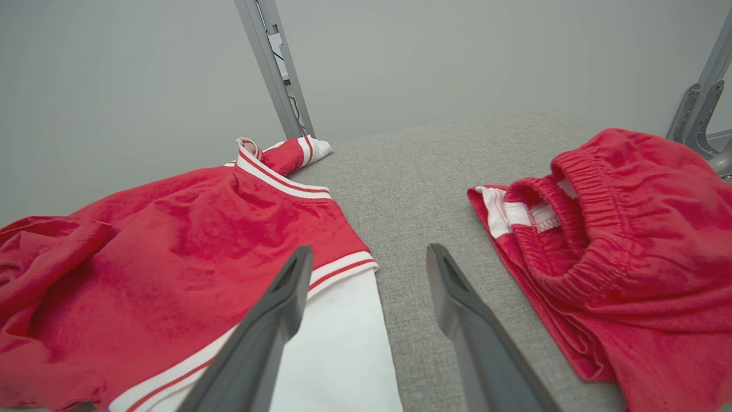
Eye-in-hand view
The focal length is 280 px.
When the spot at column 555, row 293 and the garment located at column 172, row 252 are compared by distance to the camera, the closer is the spot at column 555, row 293.
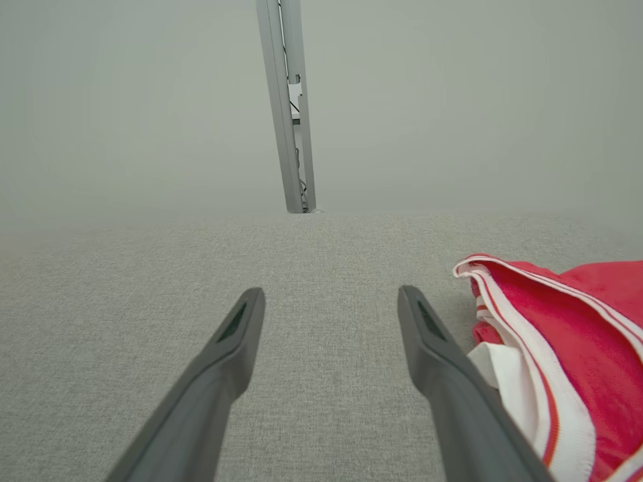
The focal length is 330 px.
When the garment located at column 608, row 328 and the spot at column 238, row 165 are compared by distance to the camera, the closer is the garment located at column 608, row 328.
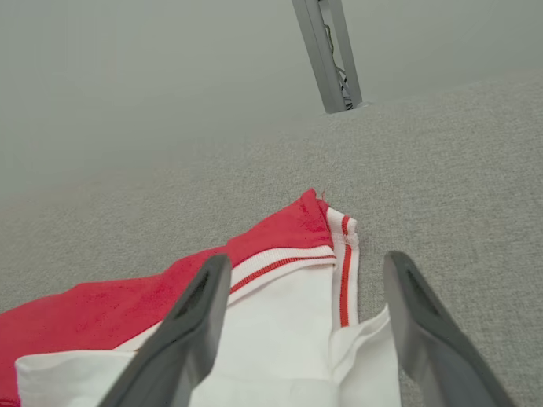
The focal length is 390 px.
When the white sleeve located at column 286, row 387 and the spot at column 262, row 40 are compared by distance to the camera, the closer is the white sleeve located at column 286, row 387.
